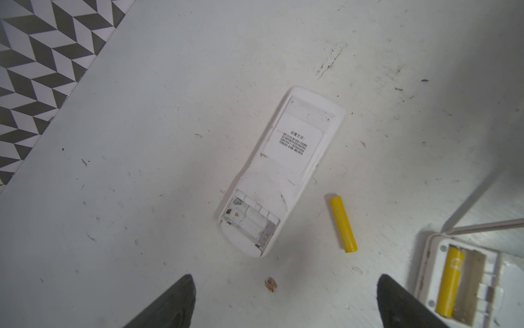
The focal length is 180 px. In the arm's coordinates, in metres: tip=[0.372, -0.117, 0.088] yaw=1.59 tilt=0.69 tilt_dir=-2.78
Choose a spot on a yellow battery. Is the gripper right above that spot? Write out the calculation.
Yellow battery: at (337, 205)
Where the gripper would land: (300, 254)
Gap right in the image: about 0.033 m
Gap up in the image: about 0.038 m
Image right, in the arm's axes = (cos(yaw), sin(yaw)) = (cos(1.59), sin(1.59)) = (-0.019, 1.000)
Image up, in the arm's axes = (-sin(yaw), cos(yaw)) = (-1.000, -0.019)
Move = gap right * image right + gap up * image up = 0.033 * (-0.019, 1.000) + 0.038 * (-1.000, -0.019) = (-0.039, 0.032) m
New position = tip + move = (0.372, -0.117) + (-0.039, 0.032) = (0.333, -0.085) m
Distance to move = sqrt((-0.039)^2 + 0.032^2) = 0.050 m
Lined up (within 0.02 m)? 0.050 >= 0.02, so no
